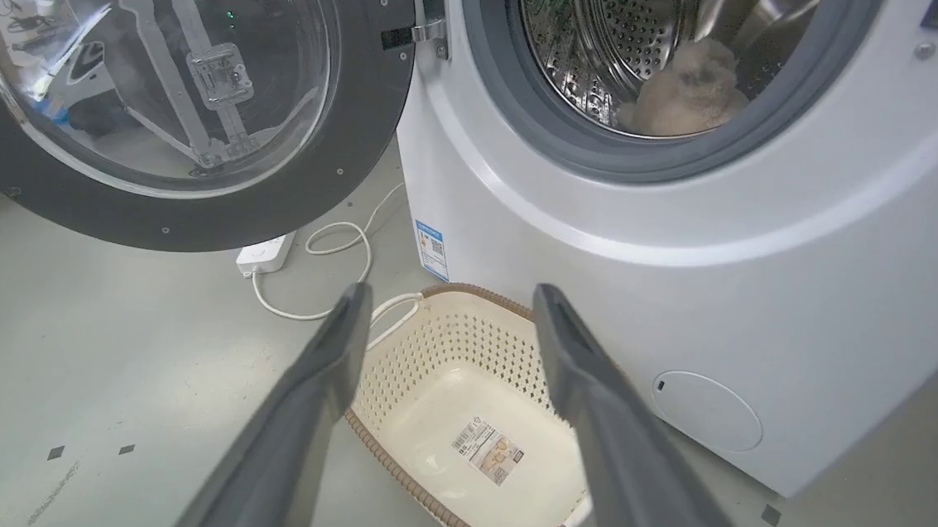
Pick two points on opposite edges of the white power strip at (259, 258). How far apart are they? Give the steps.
Physical size ≈ 10.9 cm
Edge pixels: (238, 265), (288, 250)
Apparent size = √((288 - 238)² + (265 - 250)²) = 52 px
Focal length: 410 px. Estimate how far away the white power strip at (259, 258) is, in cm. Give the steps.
Depth = focal length × physical size / apparent size = 410 × 10.9 / 52 = 85.9 cm
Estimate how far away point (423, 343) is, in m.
0.578
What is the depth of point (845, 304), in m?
0.288
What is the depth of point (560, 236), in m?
0.474
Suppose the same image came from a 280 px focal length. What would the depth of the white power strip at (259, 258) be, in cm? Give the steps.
Depth = focal length × physical size / apparent size = 280 × 10.9 / 52 = 58.7 cm
